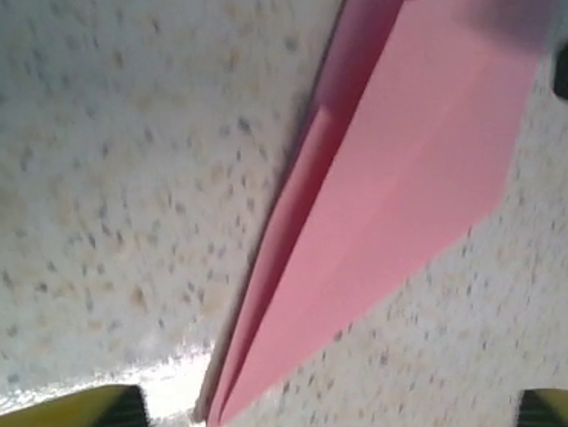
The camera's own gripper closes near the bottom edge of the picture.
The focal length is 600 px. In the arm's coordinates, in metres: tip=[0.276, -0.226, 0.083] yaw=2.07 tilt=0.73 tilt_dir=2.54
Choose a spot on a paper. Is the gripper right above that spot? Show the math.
Paper: pixel (406, 151)
Spot straight below the gripper: (149, 295)
Error right in the image ≈ 0.088 m
Error up in the image ≈ 0.032 m
Image right, in the arm's axes = (cos(yaw), sin(yaw)) = (cos(2.07), sin(2.07)) = (-0.479, 0.878)
Image up, in the arm's axes = (-sin(yaw), cos(yaw)) = (-0.878, -0.479)
Move = error right × image right + error up × image up = 0.088 × (-0.479, 0.878) + 0.032 × (-0.878, -0.479) = (-0.070, 0.062) m
Goal = tip + move = (0.276, -0.226) + (-0.070, 0.062) = (0.206, -0.164) m
Length of the move = √((-0.070)² + 0.062²) = 0.094 m
Lined up (within 0.02 m)? 0.094 ≥ 0.02, so no
